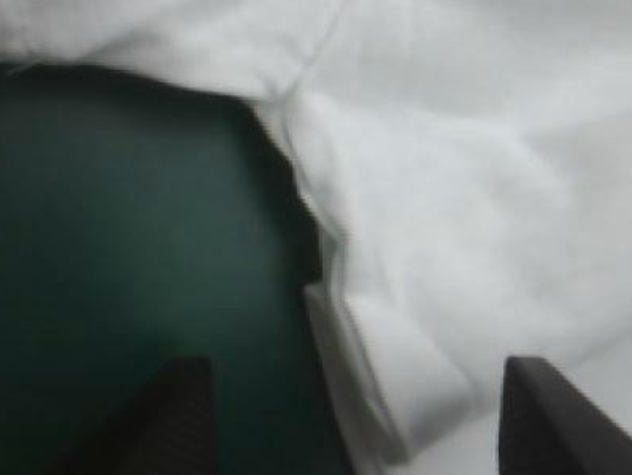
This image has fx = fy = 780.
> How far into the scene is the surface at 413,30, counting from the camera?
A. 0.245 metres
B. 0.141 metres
B.
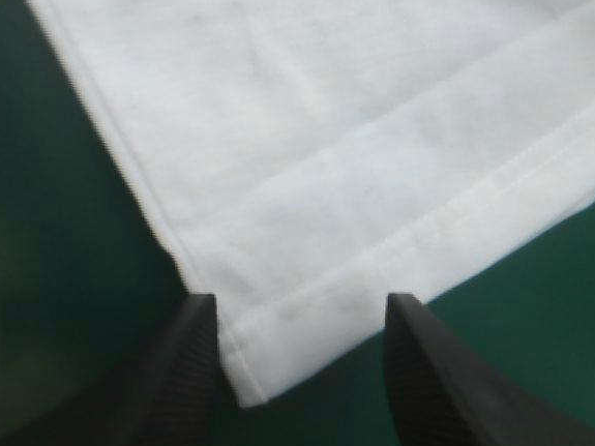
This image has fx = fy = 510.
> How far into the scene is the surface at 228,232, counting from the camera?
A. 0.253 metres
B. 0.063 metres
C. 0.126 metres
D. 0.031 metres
C.
